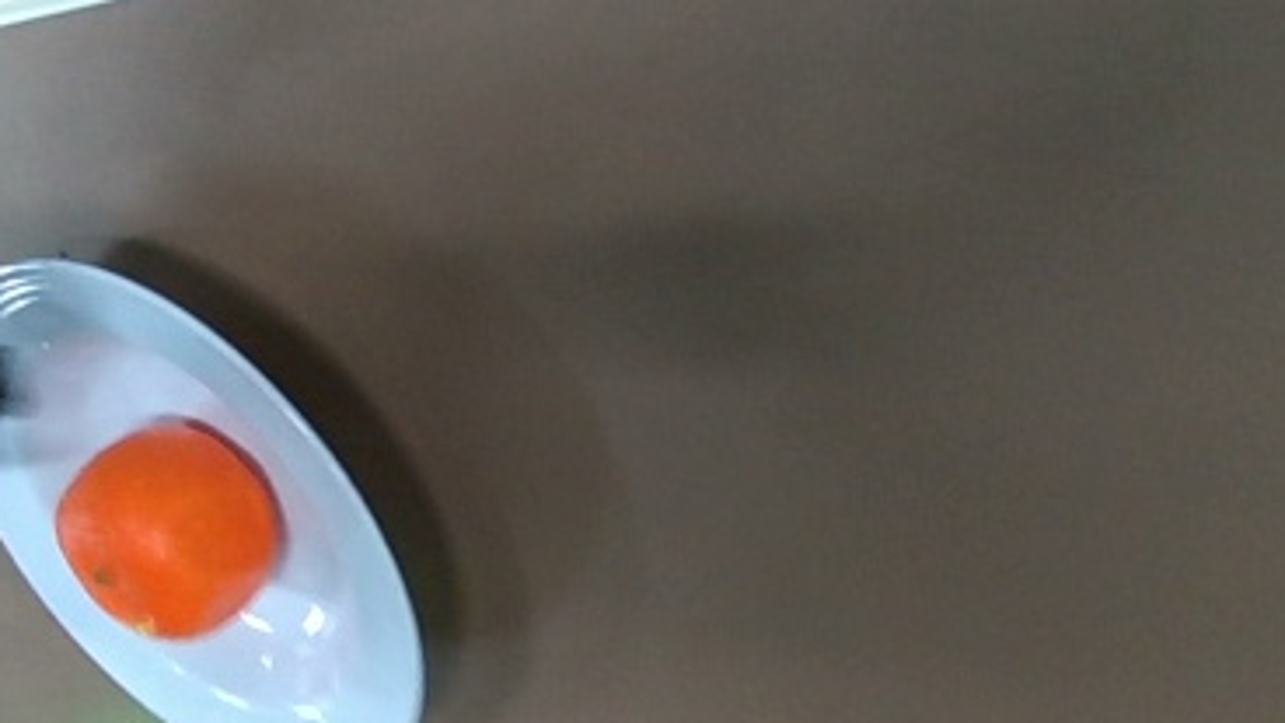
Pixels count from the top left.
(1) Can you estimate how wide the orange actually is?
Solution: 0.069 meters
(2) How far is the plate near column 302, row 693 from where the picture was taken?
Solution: 0.511 meters
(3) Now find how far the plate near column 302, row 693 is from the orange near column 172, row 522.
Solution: 0.105 meters
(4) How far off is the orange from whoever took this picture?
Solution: 0.441 meters
